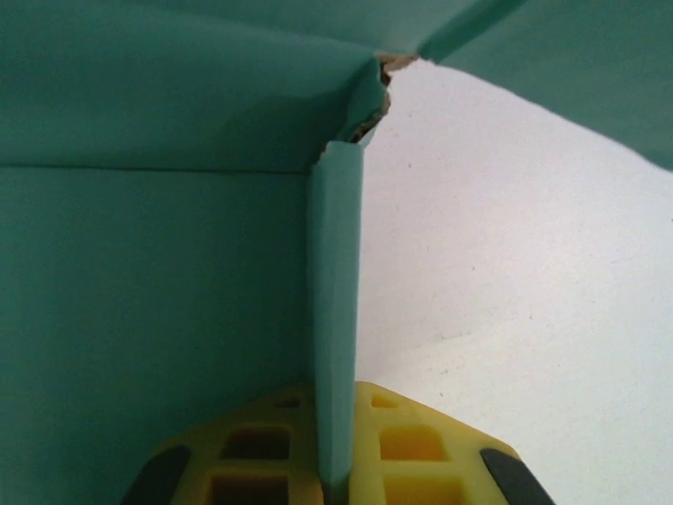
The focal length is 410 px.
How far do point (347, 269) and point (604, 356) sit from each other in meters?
0.14

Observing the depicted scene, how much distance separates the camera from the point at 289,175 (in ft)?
0.32

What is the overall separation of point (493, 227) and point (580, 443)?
95mm

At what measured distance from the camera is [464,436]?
2.66 inches

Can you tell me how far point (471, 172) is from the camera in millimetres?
114

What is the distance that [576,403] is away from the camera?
14.7 centimetres

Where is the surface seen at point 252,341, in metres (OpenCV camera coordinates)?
(-0.020, 0.021, 0.096)

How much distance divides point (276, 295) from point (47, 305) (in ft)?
0.16

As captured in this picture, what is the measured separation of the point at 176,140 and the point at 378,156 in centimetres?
4.6

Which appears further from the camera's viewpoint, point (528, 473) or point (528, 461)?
point (528, 461)

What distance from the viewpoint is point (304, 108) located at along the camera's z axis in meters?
0.09

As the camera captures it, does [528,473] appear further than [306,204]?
No

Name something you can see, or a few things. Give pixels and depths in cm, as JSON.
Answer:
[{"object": "box", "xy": [158, 295], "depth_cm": 9.1}]

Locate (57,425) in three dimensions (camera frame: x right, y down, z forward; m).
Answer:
(-0.061, 0.038, 0.088)

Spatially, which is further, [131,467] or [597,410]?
[597,410]

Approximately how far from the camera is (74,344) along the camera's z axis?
0.09 meters

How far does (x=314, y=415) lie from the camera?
2.95 inches

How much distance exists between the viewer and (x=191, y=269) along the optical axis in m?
0.09
